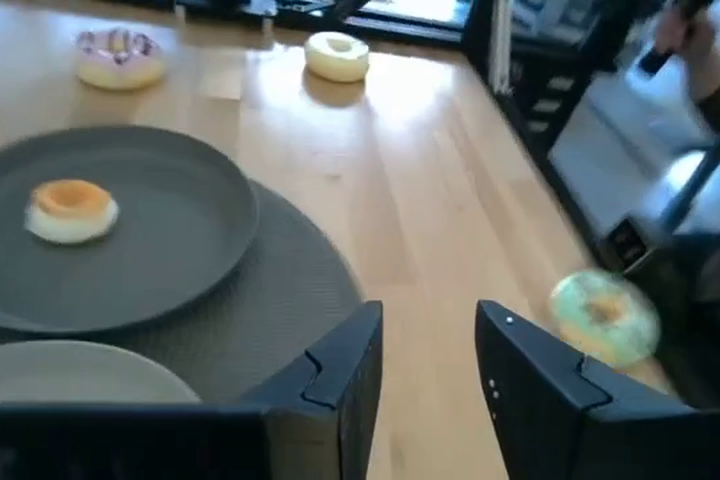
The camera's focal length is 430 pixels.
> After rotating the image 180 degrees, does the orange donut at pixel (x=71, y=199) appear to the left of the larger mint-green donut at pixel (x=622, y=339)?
no
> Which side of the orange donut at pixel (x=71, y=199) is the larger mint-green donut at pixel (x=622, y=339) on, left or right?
right
